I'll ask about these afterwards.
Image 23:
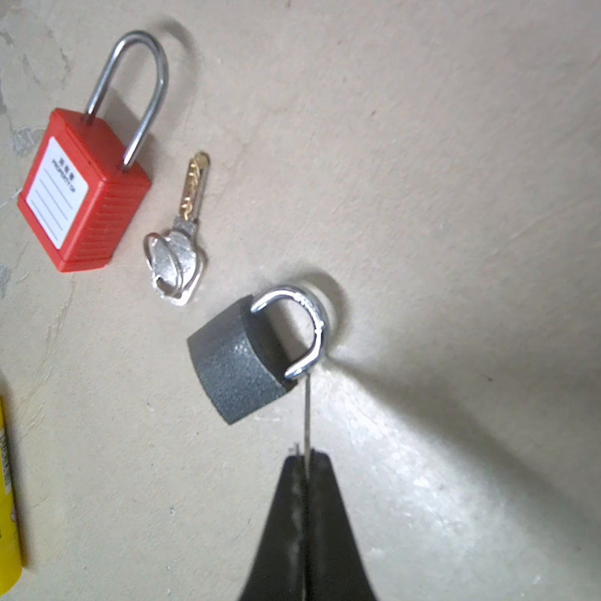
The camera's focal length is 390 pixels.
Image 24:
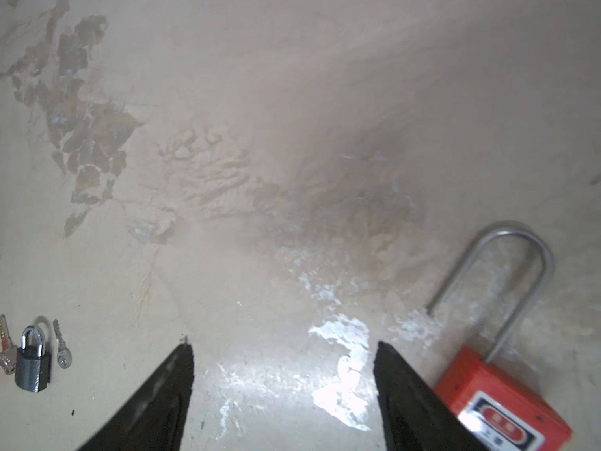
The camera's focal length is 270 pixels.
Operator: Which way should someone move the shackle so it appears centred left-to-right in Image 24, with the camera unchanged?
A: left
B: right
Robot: A
